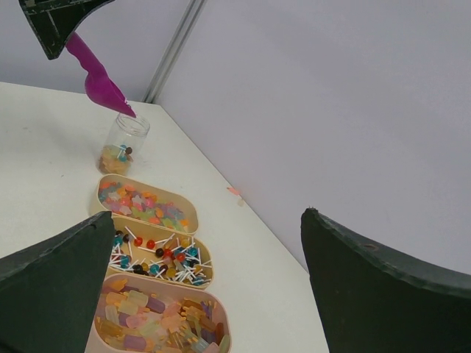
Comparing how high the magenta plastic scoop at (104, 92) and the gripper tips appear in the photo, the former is higher.
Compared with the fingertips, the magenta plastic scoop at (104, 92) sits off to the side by 0.16 meters left.
